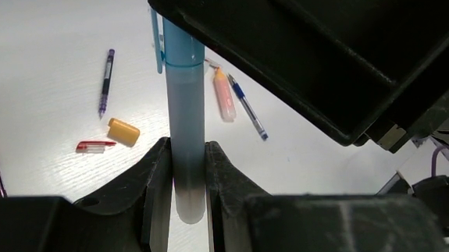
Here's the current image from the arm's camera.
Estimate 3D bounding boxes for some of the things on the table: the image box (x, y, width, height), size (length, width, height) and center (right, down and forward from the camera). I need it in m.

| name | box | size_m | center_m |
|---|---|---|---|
| orange cylindrical cap | [108, 118, 33, 29] | [0.043, 0.020, 0.017] | [-0.139, 0.010, 0.410] |

